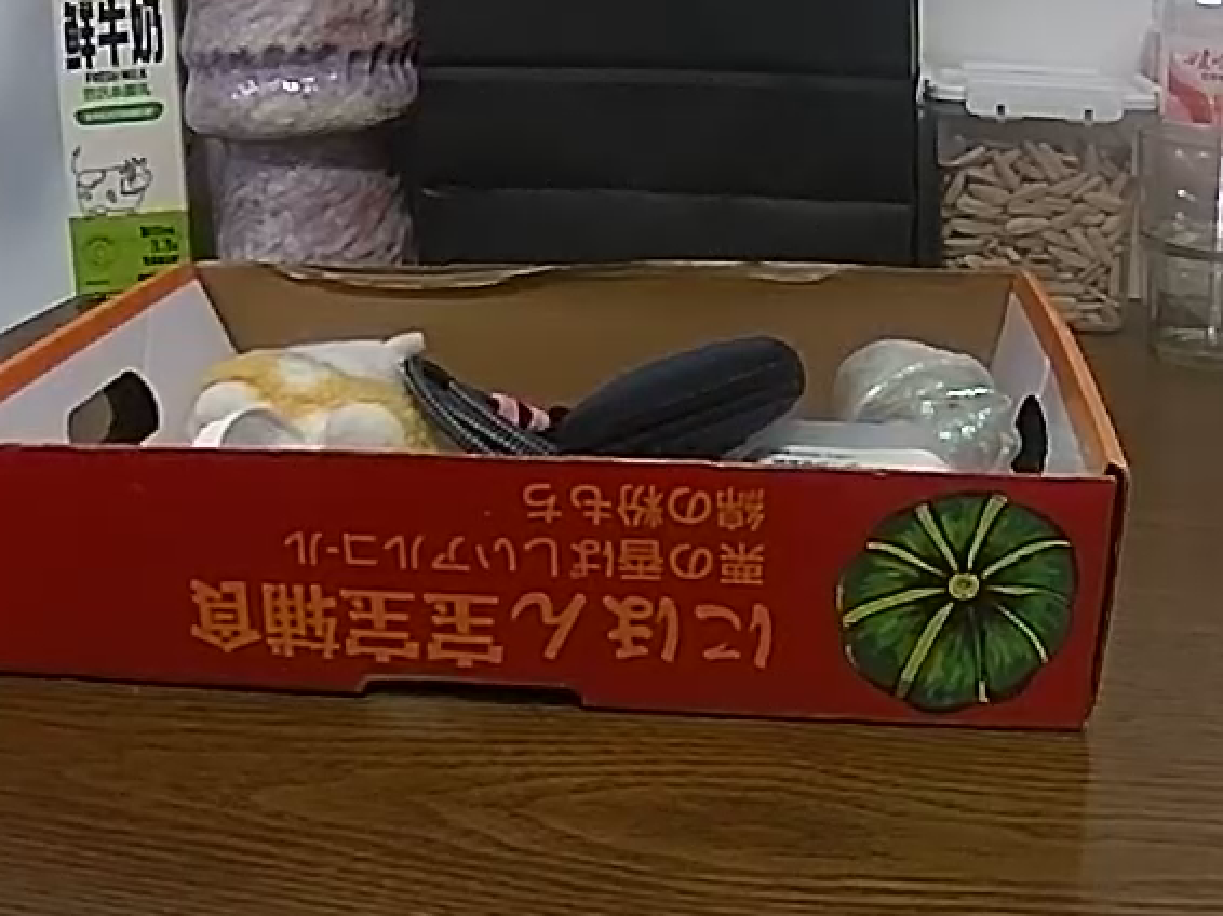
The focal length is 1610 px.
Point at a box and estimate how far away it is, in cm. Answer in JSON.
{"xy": [98, 547], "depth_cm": 42.0}
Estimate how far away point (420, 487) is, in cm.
39.8
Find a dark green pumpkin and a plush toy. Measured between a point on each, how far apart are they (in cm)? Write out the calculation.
Dark green pumpkin: pixel (962, 586), depth ≈ 39.0 cm
Plush toy: pixel (338, 392), depth ≈ 51.9 cm
Difference across the image ≈ 18.6 cm
Depth difference = 51.9 - 39.0 = 12.9 cm
Straight-line distance = sqrt(difference across the image^2 + depth difference^2) = sqrt(18.6^2 + 12.9^2) = 22.6 cm
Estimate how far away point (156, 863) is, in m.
0.359
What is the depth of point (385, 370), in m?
0.581
